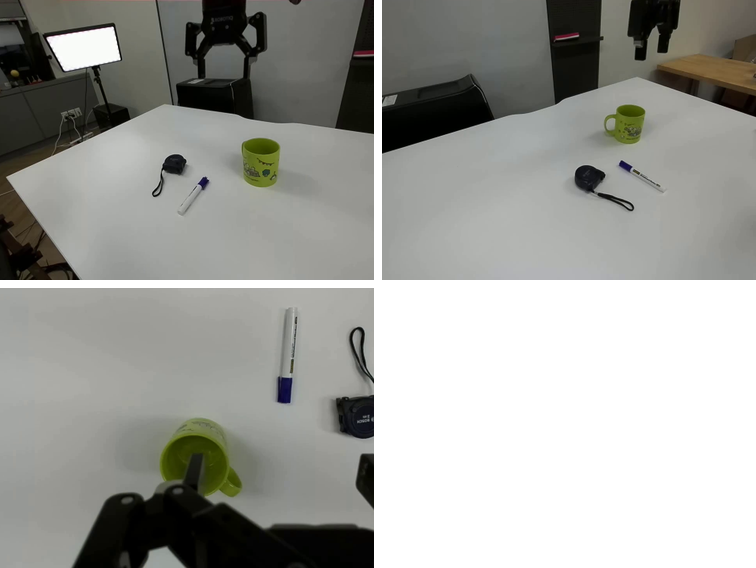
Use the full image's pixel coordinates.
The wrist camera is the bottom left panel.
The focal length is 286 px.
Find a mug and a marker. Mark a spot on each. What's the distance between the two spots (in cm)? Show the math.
Mug: at (201, 428), depth ≈ 36.8 cm
Marker: at (289, 346), depth ≈ 41.0 cm
Difference across the image ≈ 16.9 cm
Depth difference = 41.0 - 36.8 = 4.2 cm
Total distance = sqrt(difference across the image^2 + depth difference^2) = sqrt(16.9^2 + 4.2^2) = 17.4 cm
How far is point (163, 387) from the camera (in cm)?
42.0
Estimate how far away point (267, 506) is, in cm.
47.4
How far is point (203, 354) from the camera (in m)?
0.41
